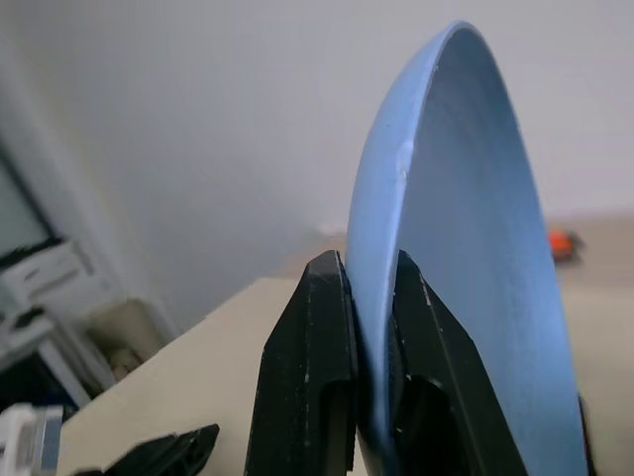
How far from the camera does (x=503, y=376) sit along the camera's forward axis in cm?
18.5

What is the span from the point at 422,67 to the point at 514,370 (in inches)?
6.48

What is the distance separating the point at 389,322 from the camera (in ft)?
0.217

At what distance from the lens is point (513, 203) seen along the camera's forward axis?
0.645ft

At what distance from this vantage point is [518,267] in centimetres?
20.1

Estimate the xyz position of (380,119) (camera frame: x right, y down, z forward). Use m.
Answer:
(0.016, -0.027, 0.089)

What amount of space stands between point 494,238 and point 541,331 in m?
0.055

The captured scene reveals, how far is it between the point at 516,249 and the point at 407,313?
0.534ft

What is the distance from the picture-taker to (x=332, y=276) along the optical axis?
0.073m

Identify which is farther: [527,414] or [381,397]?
[527,414]

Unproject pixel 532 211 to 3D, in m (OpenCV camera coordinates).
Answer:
(0.116, -0.014, 0.203)

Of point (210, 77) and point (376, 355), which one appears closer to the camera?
point (376, 355)

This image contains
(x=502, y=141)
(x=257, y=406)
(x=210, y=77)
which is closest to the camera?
(x=257, y=406)

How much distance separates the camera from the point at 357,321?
0.070 metres

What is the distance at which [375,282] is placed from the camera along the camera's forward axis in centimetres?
6.9

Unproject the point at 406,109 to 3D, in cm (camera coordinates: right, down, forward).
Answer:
(1.9, -2.5, 7.6)

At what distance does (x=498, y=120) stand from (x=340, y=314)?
0.149 metres

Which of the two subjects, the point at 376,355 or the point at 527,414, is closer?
the point at 376,355

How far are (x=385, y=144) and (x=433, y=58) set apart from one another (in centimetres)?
2.4

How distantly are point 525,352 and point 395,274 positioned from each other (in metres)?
0.162

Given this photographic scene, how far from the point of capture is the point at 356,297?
72mm

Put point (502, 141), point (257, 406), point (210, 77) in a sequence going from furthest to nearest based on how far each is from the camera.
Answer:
point (210, 77), point (502, 141), point (257, 406)

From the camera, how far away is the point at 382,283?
6.8cm
